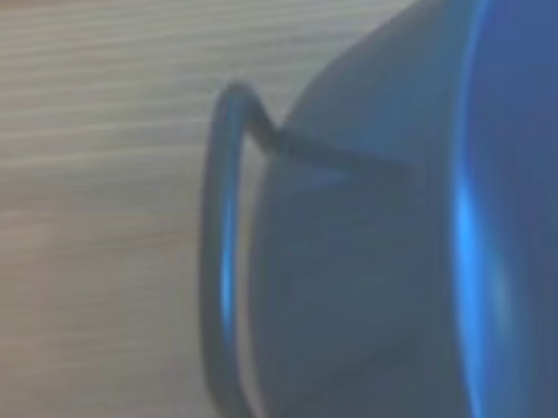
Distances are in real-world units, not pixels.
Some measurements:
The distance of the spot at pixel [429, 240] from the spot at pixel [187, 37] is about 15.4 cm.
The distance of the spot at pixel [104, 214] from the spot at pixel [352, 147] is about 12.5 cm.
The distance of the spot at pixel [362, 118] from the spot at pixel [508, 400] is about 10.6 cm.
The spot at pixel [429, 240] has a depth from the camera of 16.8 cm.
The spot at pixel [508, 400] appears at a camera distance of 27.0 cm.
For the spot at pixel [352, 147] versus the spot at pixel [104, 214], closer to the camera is the spot at pixel [352, 147].
